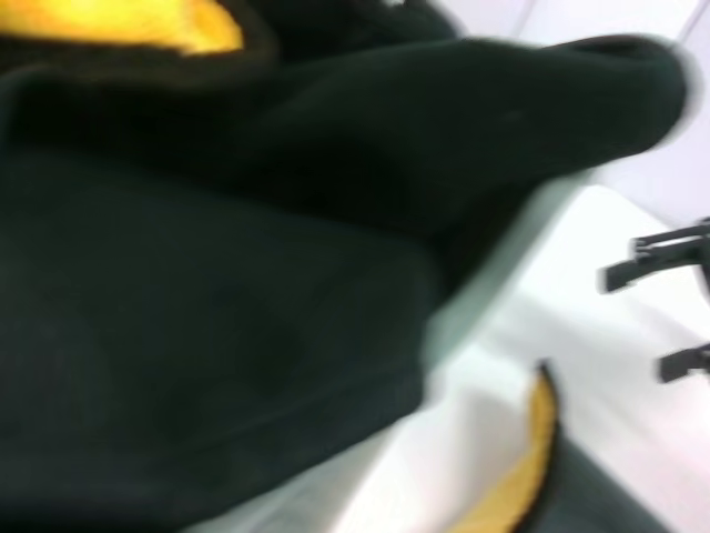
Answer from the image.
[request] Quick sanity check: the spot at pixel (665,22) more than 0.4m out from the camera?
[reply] yes
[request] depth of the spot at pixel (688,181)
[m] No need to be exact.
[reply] 0.83m
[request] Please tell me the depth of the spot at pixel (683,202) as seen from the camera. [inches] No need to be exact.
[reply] 33in
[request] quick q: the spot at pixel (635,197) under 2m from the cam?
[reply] yes
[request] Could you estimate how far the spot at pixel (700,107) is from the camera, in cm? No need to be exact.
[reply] 81cm
